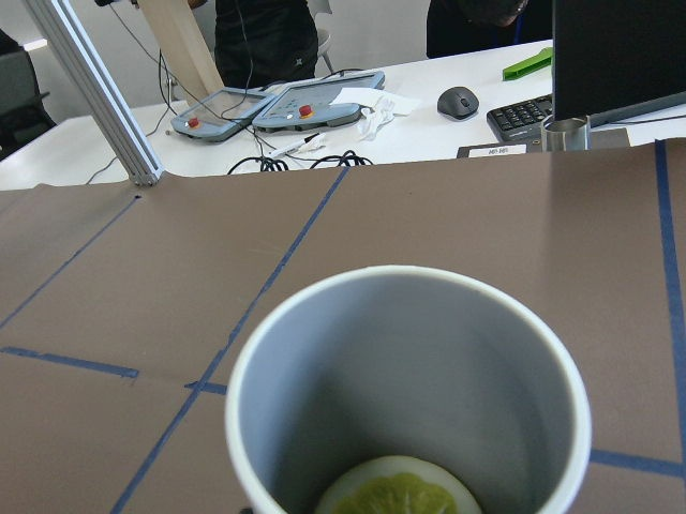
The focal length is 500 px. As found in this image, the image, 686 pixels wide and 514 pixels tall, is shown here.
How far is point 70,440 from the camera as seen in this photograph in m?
0.489

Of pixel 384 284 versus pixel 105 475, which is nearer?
pixel 384 284

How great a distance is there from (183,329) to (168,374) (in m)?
0.065

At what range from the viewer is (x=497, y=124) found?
2.917 feet

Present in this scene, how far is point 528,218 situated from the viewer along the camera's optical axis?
52.5 centimetres

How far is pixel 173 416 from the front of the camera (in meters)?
0.470

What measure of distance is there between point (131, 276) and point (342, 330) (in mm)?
648

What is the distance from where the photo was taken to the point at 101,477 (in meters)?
0.440

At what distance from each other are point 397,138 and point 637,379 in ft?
2.411

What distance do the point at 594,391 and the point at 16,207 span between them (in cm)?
123.6

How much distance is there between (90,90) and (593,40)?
2.415ft

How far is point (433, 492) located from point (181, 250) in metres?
0.633

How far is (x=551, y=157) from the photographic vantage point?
600mm

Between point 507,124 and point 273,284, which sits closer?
point 273,284

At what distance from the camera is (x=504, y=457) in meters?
0.145

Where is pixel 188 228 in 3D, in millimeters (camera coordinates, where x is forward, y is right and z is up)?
(769, -243, 42)

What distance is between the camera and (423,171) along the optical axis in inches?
26.27

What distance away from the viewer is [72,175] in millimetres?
1548

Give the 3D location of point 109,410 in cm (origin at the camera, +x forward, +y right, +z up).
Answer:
(50.4, -23.9, -15.8)

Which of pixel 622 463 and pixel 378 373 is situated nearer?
pixel 378 373

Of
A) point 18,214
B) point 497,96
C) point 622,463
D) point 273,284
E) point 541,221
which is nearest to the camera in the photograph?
point 622,463

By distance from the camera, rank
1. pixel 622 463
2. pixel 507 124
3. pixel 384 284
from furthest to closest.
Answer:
pixel 507 124
pixel 622 463
pixel 384 284

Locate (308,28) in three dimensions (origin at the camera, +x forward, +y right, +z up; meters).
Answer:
(1.775, -0.130, 0.814)
